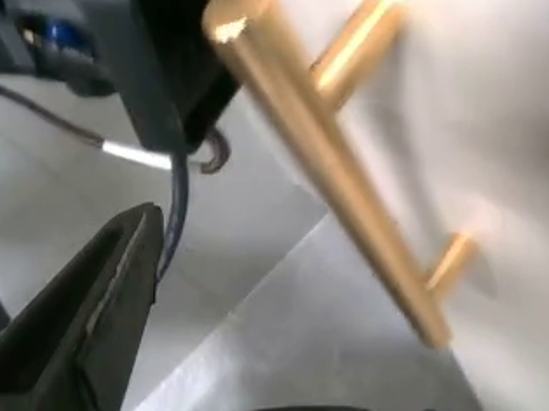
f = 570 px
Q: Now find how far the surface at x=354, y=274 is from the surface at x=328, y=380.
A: approximately 15.9 centimeters
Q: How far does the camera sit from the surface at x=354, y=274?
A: approximately 82.7 centimeters
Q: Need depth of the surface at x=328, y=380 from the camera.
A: approximately 76.2 centimeters
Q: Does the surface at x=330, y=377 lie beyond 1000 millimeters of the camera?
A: no
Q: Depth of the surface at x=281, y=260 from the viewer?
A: approximately 88.6 centimeters
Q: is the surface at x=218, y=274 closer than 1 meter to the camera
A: yes
